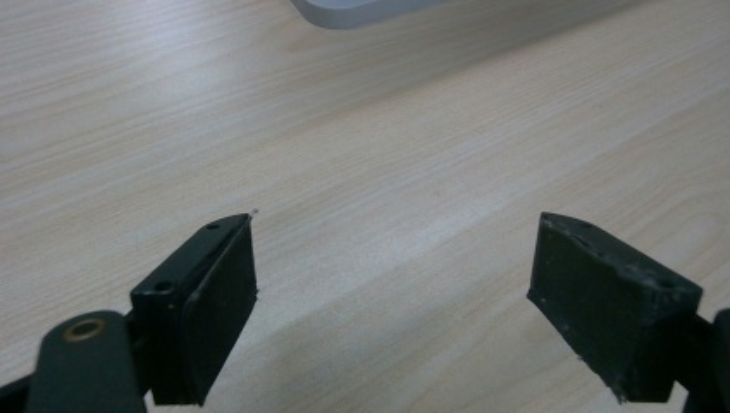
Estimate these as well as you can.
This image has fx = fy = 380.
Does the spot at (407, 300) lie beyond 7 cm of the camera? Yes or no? Yes
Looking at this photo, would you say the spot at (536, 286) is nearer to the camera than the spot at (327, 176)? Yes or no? Yes
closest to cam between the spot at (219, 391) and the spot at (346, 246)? spot at (219, 391)
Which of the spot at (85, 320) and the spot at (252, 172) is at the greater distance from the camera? spot at (252, 172)
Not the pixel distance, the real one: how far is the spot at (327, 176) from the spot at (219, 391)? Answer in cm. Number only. 8.8
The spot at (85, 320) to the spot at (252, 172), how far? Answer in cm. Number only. 10.1
